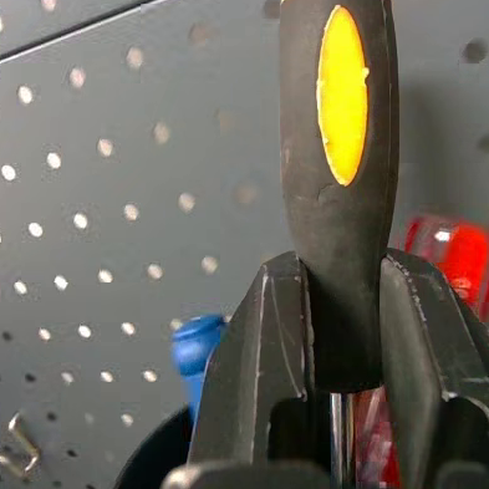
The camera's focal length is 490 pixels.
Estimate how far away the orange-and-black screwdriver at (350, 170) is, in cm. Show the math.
Real span ≈ 2.1 cm
Endpoints: (281, 170), (396, 170)
Apparent span = 396 - 281 = 115 px
Distance from the camera = focal length · real span / apparent span = 490 · 2.1 / 115 = 8.9 cm
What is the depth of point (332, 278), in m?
0.088
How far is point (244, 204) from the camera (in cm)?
16.2
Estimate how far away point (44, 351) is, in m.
0.224
